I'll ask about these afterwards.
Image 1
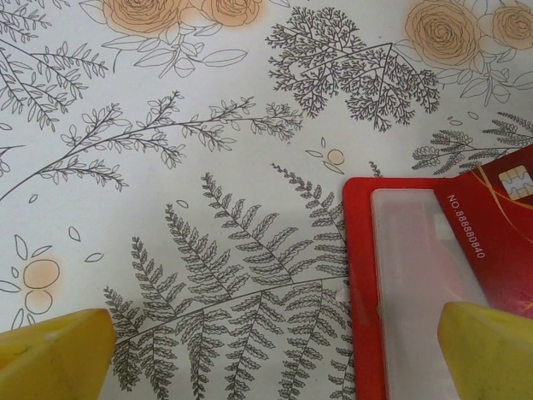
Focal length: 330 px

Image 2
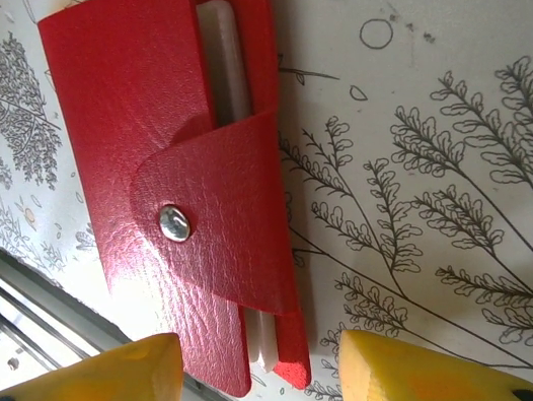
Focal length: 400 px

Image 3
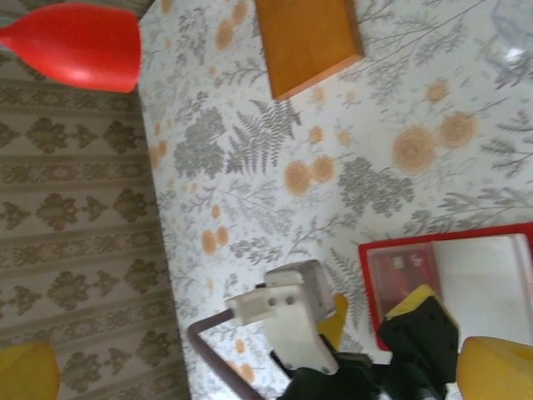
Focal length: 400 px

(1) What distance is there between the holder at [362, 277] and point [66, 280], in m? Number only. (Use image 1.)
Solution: 0.114
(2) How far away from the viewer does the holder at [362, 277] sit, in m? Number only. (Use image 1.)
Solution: 0.131
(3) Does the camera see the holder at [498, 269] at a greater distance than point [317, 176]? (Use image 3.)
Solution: nope
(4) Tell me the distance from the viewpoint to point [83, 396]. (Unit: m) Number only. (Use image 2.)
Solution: 0.070
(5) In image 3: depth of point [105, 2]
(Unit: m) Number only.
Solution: 0.700
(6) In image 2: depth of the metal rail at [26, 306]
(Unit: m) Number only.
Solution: 0.239
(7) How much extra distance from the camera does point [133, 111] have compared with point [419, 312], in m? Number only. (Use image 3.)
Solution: 0.566
